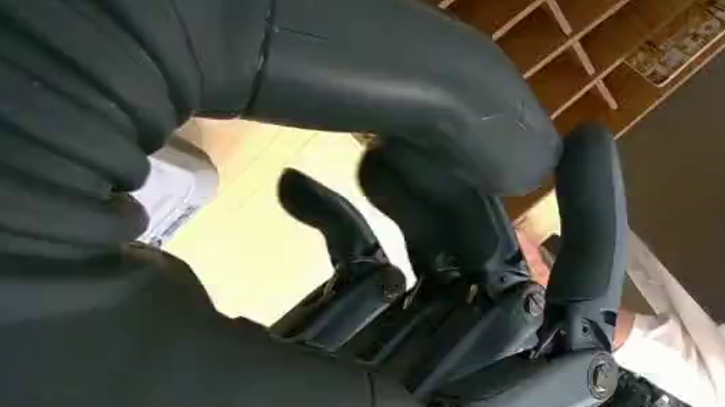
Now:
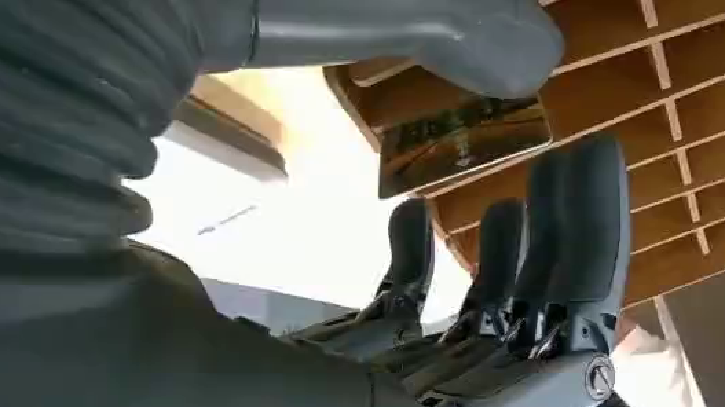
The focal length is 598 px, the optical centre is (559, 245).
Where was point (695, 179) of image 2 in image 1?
[573, 25]
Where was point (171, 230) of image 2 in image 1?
hidden
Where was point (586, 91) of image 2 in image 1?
out of view
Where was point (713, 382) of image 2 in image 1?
[678, 258]
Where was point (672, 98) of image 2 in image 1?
out of view
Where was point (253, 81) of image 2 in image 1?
hidden
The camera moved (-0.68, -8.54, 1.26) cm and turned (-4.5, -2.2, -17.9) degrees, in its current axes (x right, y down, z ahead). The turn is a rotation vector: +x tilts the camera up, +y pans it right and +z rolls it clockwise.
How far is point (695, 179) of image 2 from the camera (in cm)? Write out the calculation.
In image 1: (573, 25)
Lens distortion: small
Corrected for the turn = (573, 25) rotated by (4.5, 2.2, 17.9) degrees = (673, -11)
Parallax in y = -11 − 179 = -190 px
Pixels from centre = -11 − 245 = -256 px
Depth = (focal length × move down − pixels from centre × move ahead) / parallax = (598 × (-8.54) − (-256) × 1.26) / (-190) = (-5106.92 − (-322.56)) / (-190) = -4784.36 / (-190) = 25.2 cm
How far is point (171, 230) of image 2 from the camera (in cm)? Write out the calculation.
In image 1: hidden, so can't triangulate
Estimated depth ≈ 31.0 cm
